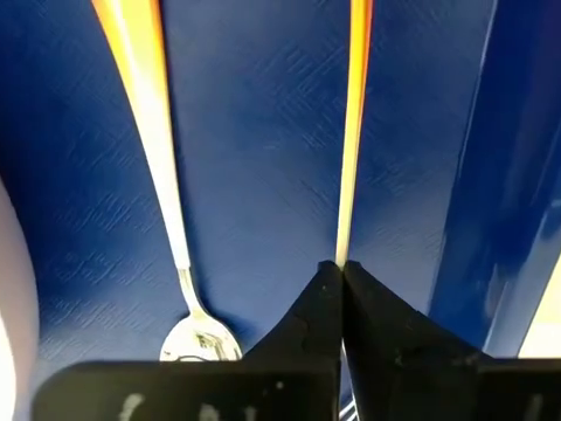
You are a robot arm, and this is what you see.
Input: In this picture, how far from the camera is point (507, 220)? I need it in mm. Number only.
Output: 93
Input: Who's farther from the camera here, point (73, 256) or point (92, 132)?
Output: point (73, 256)
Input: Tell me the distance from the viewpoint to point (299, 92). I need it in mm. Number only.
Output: 95
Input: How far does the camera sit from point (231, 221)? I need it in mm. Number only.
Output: 116
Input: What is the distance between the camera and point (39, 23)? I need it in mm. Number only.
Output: 94
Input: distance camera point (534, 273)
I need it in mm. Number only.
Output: 94
